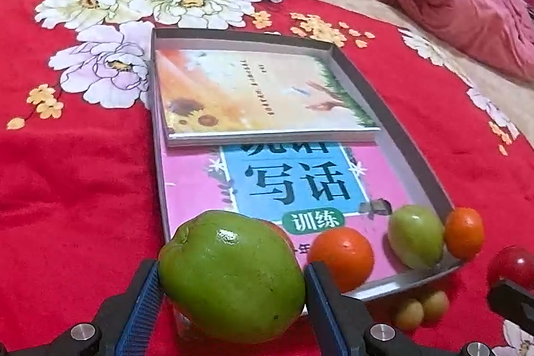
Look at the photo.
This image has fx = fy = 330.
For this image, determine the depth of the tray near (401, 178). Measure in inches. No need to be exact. Approx. 11 in.
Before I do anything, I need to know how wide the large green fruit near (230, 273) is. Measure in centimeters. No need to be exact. Approx. 5 cm.
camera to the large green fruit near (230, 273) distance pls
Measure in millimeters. Approx. 92 mm.
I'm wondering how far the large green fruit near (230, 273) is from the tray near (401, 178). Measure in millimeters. Approx. 249 mm.
